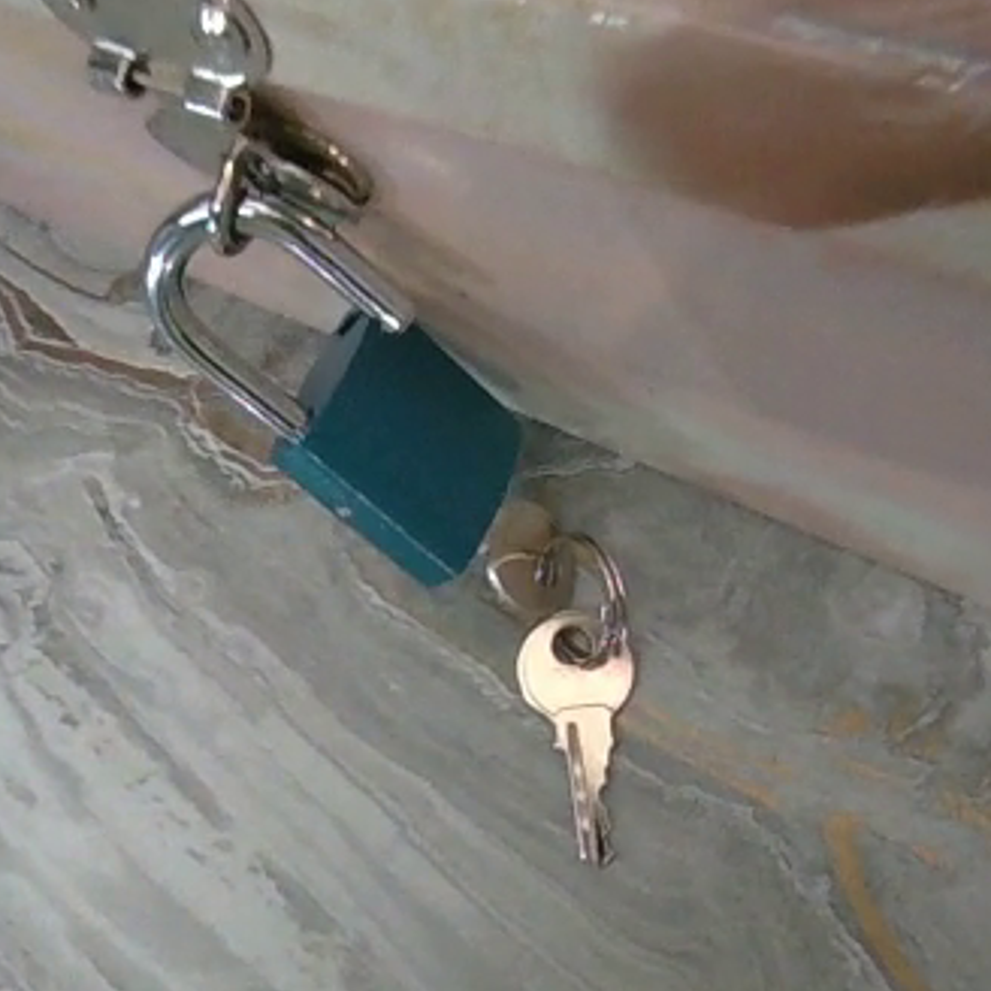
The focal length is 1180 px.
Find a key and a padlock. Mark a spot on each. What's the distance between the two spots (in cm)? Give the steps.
Key: pixel (581, 699), depth ~ 14.4 cm
Padlock: pixel (394, 436), depth ~ 12.9 cm
Offset in the image plane ~ 3.7 cm
Depth offset = 14.4 - 12.9 = 1.5 cm
Straight-line distance = sqrt(offset in the image plane**2 + depth offset**2) = sqrt(3.7**2 + 1.5**2) = 4.0 cm
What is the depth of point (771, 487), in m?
0.129
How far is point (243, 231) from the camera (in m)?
0.111
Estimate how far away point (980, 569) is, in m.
0.121
